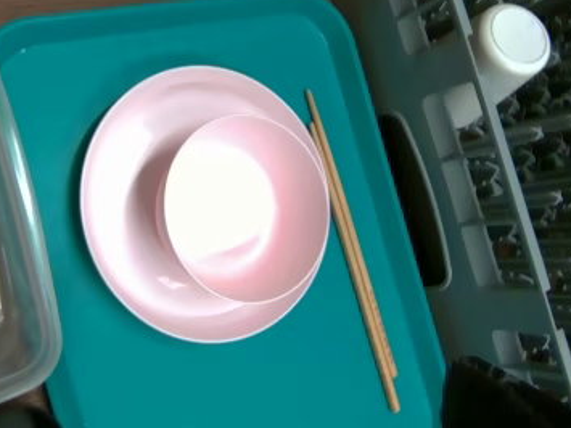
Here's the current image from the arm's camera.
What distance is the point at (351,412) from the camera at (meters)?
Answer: Its depth is about 0.421 m.
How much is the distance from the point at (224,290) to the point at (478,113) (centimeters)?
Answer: I'd say 22.4 cm.
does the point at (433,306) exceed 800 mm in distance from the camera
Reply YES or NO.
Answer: NO
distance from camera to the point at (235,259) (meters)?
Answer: It's about 0.367 m away.
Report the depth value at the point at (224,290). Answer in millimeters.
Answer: 337 mm.
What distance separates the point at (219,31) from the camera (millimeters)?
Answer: 387 mm.
